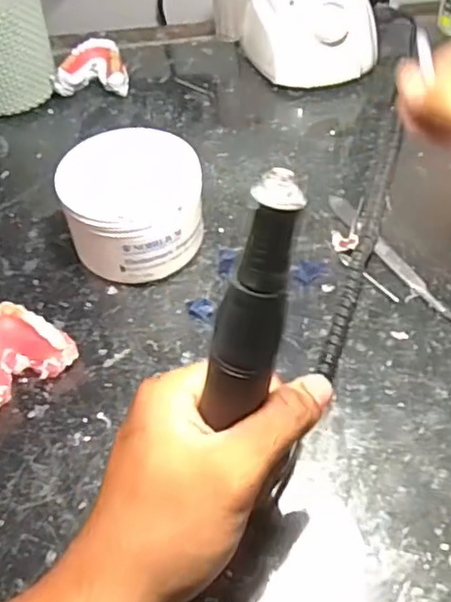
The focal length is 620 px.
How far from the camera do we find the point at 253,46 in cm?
56.3

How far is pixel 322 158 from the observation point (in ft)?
1.616

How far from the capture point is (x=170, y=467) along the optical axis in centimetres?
23.7

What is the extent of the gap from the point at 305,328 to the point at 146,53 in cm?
36.8

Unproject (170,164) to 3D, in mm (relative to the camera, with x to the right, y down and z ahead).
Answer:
(-36, -89, 403)

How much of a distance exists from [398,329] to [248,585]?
0.176 meters

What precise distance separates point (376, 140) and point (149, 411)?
13.26 inches

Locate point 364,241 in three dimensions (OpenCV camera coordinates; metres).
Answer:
(0.093, -0.040, 0.414)

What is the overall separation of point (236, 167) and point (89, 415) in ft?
0.782

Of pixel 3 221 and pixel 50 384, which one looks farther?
pixel 3 221

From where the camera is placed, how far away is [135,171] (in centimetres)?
39.7

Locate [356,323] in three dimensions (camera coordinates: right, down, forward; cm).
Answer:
(8.2, 1.4, 38.8)

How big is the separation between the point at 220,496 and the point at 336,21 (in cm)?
44.0

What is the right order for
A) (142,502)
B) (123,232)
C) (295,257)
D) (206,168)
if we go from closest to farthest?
(142,502), (123,232), (295,257), (206,168)

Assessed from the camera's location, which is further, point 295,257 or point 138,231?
point 295,257

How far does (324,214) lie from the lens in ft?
1.475

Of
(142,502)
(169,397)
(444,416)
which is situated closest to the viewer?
(142,502)

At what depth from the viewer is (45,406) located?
1.172 ft

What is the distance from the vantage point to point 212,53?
60.6cm

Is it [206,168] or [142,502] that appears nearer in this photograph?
[142,502]

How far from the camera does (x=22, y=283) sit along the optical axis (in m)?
0.422

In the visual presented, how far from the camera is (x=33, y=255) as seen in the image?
43.6 cm

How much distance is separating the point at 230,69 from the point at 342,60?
11.0cm
